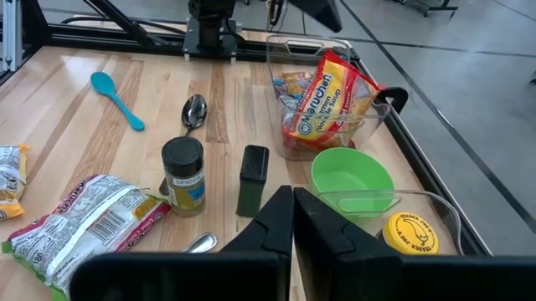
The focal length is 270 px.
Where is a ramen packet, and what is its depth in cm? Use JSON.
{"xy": [341, 92], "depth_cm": 40.8}
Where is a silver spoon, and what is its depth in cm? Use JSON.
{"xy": [194, 109], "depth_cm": 47.4}
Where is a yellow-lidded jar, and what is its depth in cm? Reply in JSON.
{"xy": [406, 233], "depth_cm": 24.9}
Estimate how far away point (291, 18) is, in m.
3.282
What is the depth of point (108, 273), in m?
0.035
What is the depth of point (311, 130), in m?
0.410
